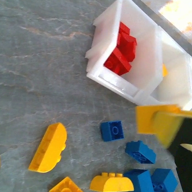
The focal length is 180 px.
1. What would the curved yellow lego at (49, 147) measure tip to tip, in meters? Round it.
0.06 m.
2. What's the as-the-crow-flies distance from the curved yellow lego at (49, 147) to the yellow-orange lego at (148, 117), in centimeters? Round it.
12 cm.
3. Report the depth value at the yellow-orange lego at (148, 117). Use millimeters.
211 mm.
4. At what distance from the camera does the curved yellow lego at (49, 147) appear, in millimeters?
219 mm.
